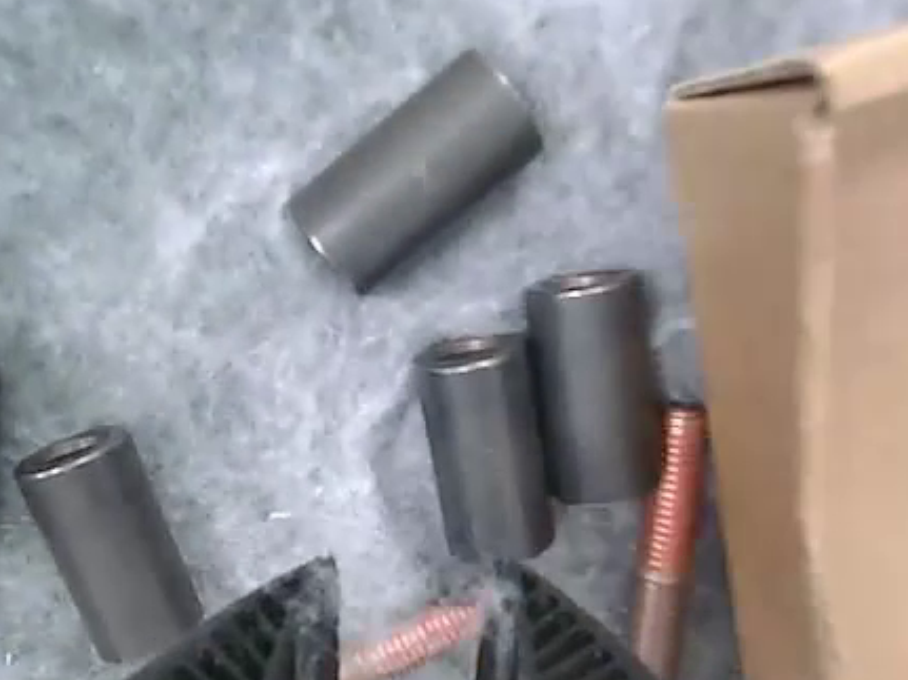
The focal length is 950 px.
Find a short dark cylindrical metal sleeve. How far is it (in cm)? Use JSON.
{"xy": [464, 131], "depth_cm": 13.2}
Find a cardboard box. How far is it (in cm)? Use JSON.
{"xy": [871, 186], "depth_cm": 14.8}
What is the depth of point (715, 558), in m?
0.168
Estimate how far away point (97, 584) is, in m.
0.144
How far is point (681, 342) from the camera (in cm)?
15.5
